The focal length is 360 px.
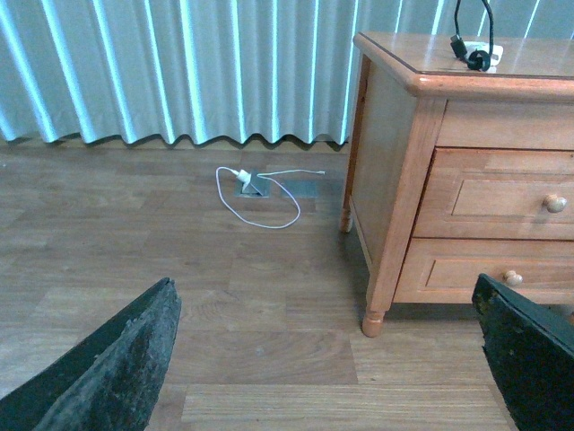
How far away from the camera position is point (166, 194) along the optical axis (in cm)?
116.7

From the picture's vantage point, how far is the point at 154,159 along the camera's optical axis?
1383 mm

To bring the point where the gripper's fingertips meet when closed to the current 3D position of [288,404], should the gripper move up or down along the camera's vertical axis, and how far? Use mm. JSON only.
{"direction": "down", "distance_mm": 294}

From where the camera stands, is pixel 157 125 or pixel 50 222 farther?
pixel 157 125

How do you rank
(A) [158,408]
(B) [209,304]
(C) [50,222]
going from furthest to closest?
(C) [50,222]
(B) [209,304]
(A) [158,408]

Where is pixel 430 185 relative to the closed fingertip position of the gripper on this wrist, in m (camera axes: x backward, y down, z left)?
(-0.407, -0.068, -0.194)

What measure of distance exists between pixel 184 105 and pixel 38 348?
38.79 inches

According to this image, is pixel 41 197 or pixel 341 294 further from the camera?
pixel 41 197

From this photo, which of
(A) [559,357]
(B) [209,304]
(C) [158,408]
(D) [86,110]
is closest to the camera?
(A) [559,357]

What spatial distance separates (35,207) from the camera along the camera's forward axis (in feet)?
3.508

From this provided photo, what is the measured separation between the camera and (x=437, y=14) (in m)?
1.224

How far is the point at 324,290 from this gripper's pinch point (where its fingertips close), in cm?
75.3

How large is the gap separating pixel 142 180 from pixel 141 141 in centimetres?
31.6

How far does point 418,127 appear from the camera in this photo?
458mm

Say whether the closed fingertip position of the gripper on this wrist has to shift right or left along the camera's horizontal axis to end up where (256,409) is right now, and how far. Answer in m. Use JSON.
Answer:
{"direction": "left", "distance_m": 0.060}

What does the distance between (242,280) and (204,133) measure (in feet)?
2.670

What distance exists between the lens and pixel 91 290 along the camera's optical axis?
815 mm

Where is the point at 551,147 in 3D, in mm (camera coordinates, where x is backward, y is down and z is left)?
(-478, -98, -356)

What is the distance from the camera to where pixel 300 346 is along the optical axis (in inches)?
27.75

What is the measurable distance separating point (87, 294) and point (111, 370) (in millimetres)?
855

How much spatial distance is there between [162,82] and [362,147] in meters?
0.876

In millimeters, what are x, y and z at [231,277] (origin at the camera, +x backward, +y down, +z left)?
(-866, 136, 133)

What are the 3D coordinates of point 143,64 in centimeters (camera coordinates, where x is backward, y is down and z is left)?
(-127.8, -56.2, 51.7)

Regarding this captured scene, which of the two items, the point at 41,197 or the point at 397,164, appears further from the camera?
the point at 41,197

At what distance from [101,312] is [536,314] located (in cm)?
83.8

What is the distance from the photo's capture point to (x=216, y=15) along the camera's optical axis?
121.8cm

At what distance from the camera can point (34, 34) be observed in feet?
3.906
